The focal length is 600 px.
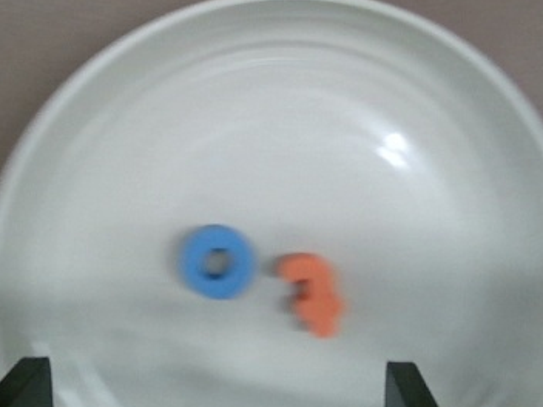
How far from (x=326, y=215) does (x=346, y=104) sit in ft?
0.133

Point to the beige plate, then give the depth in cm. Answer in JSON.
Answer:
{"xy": [275, 67], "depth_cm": 20.0}

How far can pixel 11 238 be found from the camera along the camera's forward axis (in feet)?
0.619

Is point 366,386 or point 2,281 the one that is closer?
point 2,281

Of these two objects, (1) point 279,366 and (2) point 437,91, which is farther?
(1) point 279,366

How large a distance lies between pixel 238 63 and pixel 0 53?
8.3 centimetres

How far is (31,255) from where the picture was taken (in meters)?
0.196

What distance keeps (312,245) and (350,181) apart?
0.027 metres

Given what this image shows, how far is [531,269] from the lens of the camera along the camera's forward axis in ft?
0.705

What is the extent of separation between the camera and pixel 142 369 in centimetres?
22.0

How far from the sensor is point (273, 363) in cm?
22.5

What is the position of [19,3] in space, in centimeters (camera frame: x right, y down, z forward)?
(-8.7, -6.9, 19.9)

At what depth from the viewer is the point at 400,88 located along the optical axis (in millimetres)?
204

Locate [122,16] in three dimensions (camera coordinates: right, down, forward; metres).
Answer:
(-0.052, -0.065, 0.203)

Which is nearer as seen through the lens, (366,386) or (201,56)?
(201,56)

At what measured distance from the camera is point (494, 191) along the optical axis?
0.697 ft

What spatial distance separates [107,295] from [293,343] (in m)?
0.070

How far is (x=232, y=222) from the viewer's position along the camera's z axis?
0.702 ft
